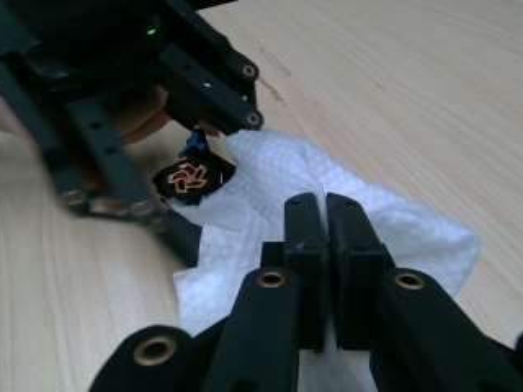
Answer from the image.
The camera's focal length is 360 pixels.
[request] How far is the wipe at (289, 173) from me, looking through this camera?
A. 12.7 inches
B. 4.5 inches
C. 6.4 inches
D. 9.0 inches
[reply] B
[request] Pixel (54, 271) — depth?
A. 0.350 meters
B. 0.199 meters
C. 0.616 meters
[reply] B
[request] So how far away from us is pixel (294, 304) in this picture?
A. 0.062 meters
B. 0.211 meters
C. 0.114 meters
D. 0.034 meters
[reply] A
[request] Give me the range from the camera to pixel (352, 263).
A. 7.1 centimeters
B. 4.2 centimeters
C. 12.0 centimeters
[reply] A
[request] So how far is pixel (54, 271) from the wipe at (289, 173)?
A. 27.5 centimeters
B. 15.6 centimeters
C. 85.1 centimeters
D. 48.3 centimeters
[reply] B
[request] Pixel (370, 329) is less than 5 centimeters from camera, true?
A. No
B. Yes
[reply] A
